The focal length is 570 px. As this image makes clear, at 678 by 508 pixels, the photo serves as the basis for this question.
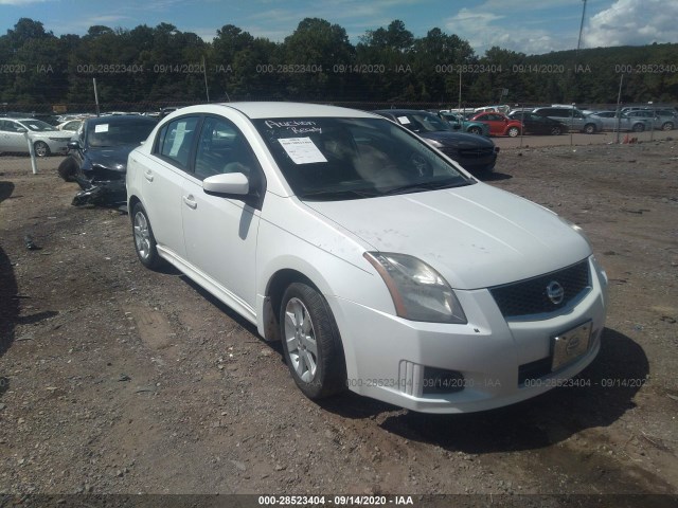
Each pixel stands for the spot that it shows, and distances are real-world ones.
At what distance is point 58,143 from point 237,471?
2084 centimetres

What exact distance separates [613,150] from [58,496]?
19747mm

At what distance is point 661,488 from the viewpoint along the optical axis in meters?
2.65

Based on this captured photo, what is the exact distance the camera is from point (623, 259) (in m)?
6.11

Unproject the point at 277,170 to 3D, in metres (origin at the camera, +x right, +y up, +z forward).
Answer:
(-0.40, 0.54, 3.67)

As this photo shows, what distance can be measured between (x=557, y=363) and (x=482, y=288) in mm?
628

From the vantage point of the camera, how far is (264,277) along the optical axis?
11.7 feet

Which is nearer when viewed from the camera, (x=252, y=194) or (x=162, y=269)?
(x=252, y=194)

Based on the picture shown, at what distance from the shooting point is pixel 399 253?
2.93 m

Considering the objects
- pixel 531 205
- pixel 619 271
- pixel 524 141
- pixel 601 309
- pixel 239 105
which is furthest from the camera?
pixel 524 141

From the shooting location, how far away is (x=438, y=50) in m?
59.0

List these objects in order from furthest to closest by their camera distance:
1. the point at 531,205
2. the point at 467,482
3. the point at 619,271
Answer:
the point at 619,271
the point at 531,205
the point at 467,482

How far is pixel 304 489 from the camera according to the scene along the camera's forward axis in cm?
269

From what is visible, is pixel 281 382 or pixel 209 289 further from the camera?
pixel 209 289

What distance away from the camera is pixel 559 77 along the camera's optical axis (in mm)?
61969

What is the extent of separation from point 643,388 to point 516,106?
3372cm

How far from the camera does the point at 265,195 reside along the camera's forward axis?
3662 millimetres

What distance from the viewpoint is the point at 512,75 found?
55500 mm

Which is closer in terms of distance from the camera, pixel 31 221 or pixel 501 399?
pixel 501 399

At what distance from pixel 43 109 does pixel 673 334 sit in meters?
32.0

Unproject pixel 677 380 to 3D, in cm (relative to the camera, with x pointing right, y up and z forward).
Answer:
(215, -80, 359)

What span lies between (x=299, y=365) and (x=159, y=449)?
35.8 inches

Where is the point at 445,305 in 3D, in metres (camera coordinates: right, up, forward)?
(0.52, -0.25, 2.78)
